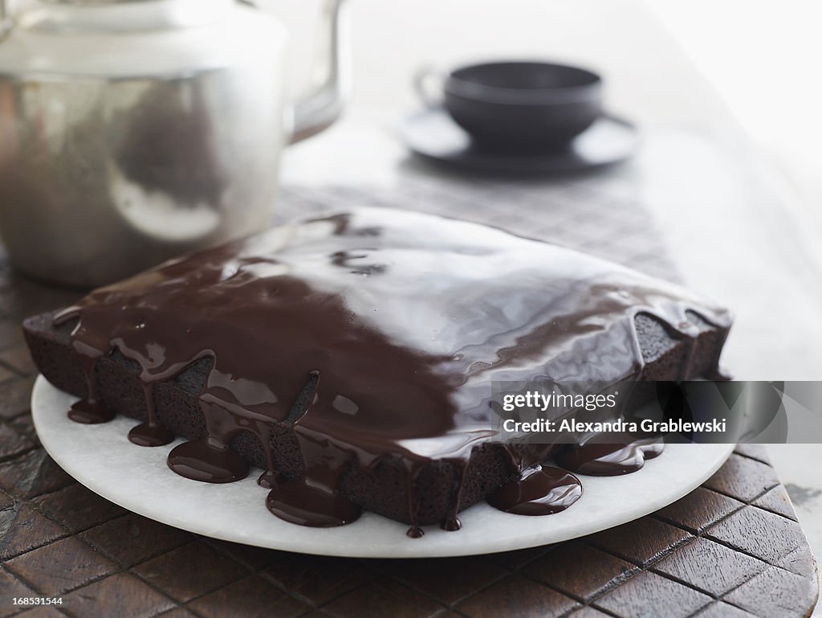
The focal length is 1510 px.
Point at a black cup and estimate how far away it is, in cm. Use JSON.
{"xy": [521, 103], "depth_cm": 96.1}
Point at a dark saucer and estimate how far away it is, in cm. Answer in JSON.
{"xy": [470, 157], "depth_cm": 99.3}
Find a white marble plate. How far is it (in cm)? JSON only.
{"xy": [372, 529], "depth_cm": 59.2}
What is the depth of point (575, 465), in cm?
62.5
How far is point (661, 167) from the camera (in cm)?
101.3
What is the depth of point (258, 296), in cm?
65.1
